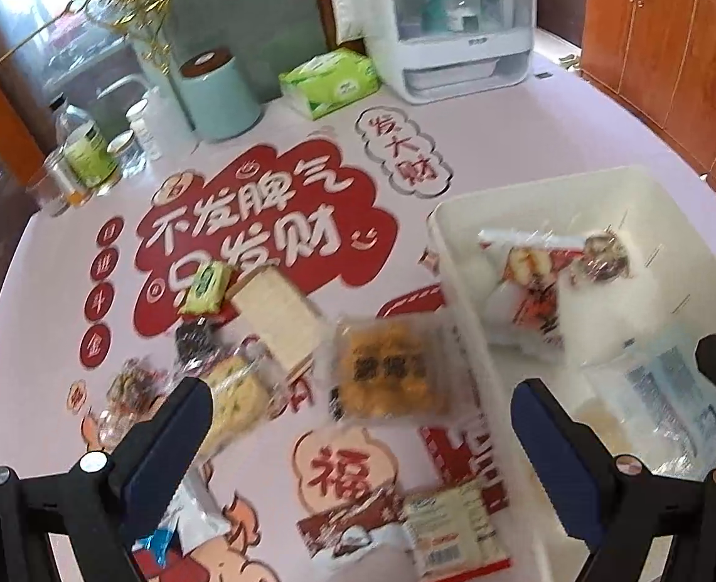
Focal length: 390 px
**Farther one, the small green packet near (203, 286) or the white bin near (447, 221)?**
The small green packet.

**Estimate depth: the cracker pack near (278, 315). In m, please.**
Approx. 0.34 meters.

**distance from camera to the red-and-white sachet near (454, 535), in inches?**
Approx. 9 inches.

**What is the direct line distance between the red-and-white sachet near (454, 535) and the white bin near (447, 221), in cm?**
Approx. 23 centimeters.

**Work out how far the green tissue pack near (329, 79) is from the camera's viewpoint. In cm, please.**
Approx. 49 centimeters.

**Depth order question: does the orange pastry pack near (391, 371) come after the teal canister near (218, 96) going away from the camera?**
No.

